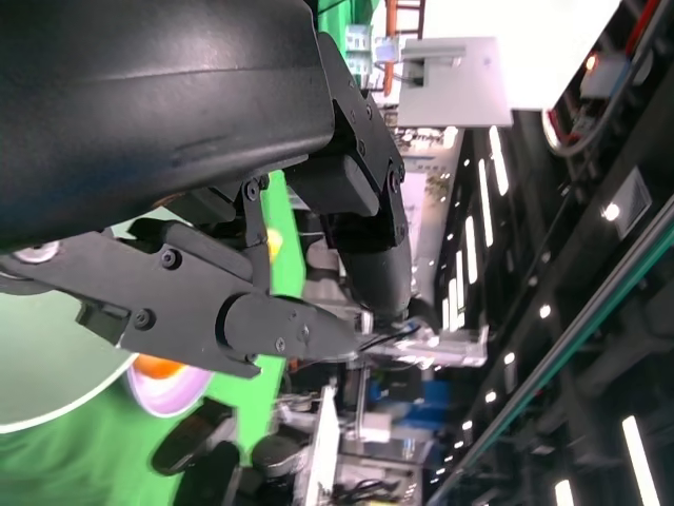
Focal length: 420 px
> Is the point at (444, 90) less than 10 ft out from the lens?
Yes
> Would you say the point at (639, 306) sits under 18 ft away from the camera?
Yes
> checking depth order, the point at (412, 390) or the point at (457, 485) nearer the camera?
The point at (412, 390)
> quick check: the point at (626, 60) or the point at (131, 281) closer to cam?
The point at (131, 281)
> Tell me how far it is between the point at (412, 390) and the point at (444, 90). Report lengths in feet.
8.2 ft
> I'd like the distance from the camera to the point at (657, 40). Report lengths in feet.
9.7 ft
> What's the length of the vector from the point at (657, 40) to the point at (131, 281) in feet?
13.2 ft
